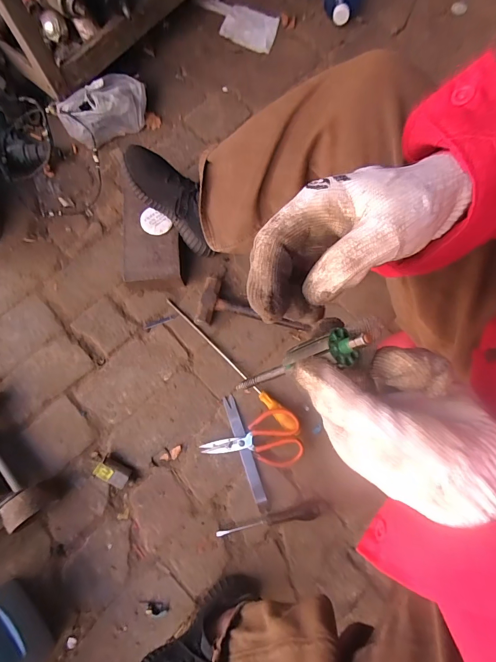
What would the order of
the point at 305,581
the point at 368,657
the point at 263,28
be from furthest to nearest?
the point at 263,28, the point at 305,581, the point at 368,657

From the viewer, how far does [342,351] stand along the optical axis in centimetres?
19.7

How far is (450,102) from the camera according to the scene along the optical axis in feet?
0.777

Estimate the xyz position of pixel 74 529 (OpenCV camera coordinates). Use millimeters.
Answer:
(-330, 378, 668)

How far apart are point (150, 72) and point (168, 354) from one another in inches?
27.52

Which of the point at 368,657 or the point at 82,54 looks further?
the point at 82,54

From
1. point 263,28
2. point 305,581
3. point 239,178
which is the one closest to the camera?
point 239,178

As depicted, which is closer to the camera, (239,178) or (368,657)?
(368,657)

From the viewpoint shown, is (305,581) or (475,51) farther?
(475,51)

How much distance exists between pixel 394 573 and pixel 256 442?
473 millimetres

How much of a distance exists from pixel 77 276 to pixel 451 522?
2.540 feet

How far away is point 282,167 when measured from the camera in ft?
1.577

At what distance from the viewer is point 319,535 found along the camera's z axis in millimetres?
669

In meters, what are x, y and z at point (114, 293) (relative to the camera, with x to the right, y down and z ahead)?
(-0.290, -0.081, 0.763)

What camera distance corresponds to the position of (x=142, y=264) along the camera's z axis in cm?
72.5

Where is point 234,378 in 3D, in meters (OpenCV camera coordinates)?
(-0.029, 0.099, 0.738)

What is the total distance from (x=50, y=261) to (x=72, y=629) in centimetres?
71.5

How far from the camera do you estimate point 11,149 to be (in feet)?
2.523

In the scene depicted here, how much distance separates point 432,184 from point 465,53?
46.59 inches

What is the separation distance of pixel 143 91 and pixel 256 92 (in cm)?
30.4

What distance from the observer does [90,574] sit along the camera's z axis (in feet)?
2.136

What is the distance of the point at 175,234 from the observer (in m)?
0.736

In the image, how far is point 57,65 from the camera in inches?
27.99
